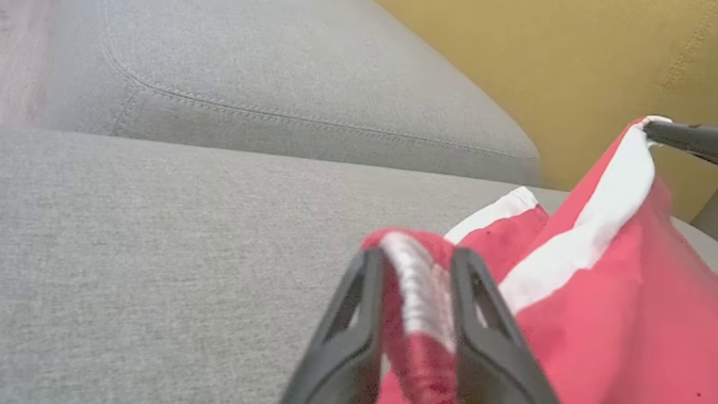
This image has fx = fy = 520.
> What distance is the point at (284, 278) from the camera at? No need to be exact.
215mm.
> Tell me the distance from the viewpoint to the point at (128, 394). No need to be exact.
150mm.
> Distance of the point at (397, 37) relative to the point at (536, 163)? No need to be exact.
296mm.
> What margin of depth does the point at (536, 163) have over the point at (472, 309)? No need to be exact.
605mm.
